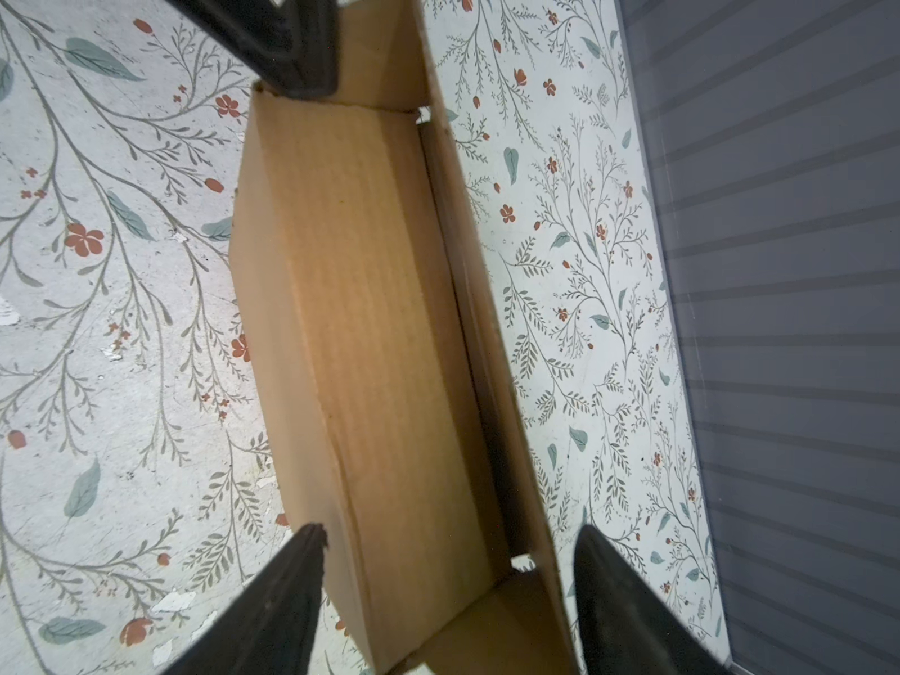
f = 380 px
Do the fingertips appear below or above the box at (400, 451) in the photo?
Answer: Below.
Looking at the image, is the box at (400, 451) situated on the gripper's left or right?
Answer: Left.
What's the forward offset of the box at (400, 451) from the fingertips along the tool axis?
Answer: 2.1 centimetres.
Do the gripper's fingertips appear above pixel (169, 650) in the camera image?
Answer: Yes.
